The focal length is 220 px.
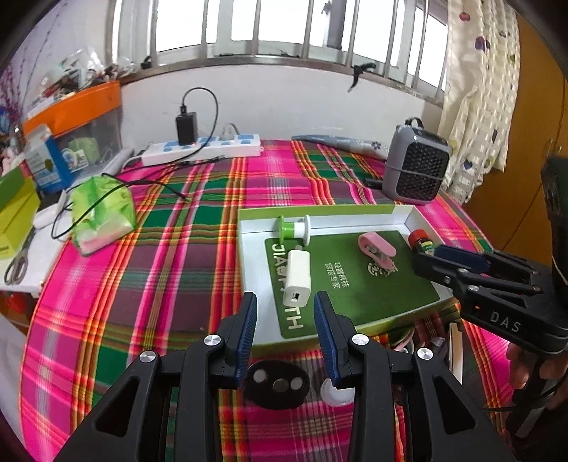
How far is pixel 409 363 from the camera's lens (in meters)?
0.064

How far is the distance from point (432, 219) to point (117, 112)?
0.782 meters

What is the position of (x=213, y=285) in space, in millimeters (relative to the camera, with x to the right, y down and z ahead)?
(-66, 41, 198)

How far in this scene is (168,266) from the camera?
0.208 m

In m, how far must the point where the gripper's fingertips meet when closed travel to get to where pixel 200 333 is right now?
0.087

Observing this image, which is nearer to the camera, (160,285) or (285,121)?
(160,285)

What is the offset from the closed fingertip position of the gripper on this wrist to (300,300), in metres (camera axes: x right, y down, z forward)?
(0.014, 0.014, 0.048)

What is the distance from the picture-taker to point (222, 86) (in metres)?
0.457

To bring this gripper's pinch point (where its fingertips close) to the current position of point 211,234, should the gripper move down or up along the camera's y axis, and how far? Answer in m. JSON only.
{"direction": "up", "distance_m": 0.044}

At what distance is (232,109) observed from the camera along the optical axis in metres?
0.508

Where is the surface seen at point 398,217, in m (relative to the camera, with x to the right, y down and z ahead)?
(0.162, -0.034, 0.275)

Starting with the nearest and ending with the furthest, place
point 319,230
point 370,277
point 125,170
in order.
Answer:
1. point 370,277
2. point 319,230
3. point 125,170

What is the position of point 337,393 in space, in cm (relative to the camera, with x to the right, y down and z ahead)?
(3.8, 10.5, 12.2)

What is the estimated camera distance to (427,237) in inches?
8.89

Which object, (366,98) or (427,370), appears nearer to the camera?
(427,370)

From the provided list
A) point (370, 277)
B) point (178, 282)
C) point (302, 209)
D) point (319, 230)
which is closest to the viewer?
point (178, 282)

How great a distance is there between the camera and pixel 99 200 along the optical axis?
0.199 metres

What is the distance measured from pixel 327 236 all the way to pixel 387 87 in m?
0.620

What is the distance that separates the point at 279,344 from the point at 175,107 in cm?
61.5

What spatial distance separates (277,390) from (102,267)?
0.769 ft

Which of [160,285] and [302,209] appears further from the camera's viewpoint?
[302,209]

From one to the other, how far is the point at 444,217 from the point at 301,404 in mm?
384

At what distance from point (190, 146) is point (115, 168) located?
20.9 cm

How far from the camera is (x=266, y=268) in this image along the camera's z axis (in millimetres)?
215

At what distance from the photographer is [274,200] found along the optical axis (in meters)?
0.301

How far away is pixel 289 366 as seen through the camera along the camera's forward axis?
13.2 cm

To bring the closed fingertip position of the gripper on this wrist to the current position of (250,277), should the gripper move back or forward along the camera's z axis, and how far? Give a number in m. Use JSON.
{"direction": "forward", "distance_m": 0.076}
